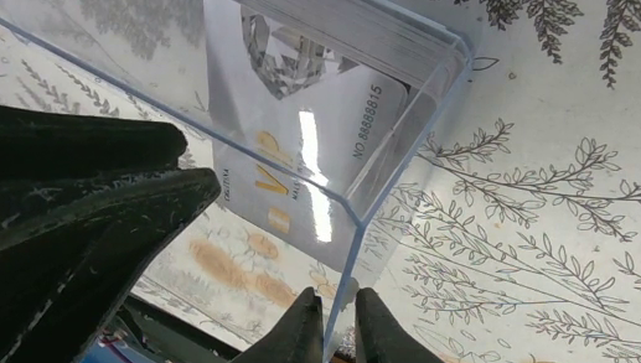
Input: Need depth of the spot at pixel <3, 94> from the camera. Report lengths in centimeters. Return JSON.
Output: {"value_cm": 30.8}
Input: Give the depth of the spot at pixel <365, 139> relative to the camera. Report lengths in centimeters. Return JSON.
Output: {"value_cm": 13.1}
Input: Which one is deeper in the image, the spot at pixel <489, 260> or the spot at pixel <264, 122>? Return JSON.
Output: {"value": "spot at pixel <489, 260>"}
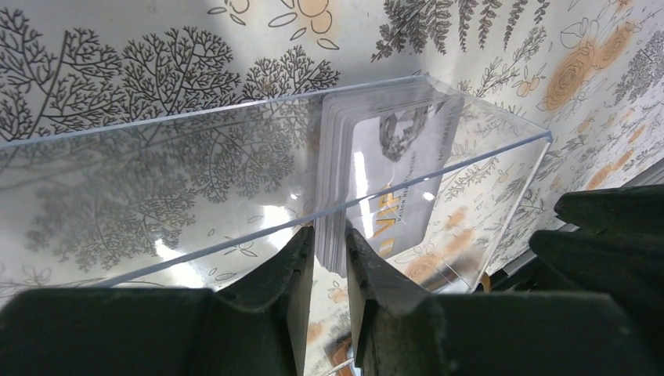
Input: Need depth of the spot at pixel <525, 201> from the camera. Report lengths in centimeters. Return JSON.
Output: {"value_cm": 30.6}
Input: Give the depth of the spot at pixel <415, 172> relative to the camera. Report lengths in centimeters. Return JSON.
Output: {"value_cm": 14.3}
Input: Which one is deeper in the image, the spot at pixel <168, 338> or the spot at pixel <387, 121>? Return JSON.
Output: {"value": "spot at pixel <387, 121>"}
